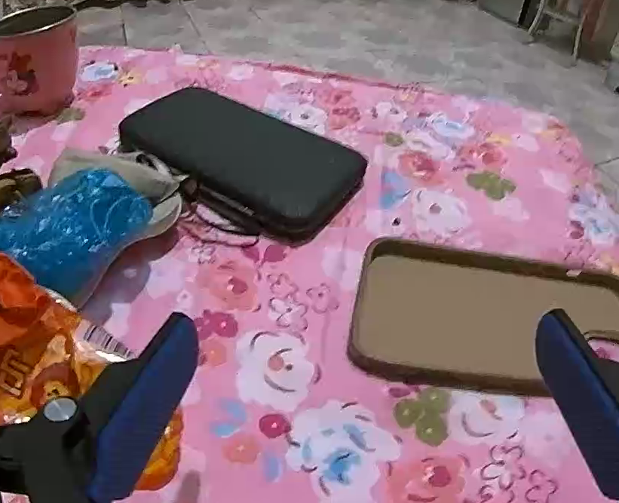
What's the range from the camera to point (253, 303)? 21.0 cm, roughly.
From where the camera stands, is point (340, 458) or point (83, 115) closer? The closer one is point (340, 458).
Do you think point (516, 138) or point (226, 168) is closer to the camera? Pretty sure it's point (226, 168).
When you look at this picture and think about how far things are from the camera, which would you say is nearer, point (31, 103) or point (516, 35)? Point (31, 103), by the look of it.
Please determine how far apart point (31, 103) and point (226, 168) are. Around 18.3 cm, point to point.
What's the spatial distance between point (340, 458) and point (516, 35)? Just about 253.7 cm.
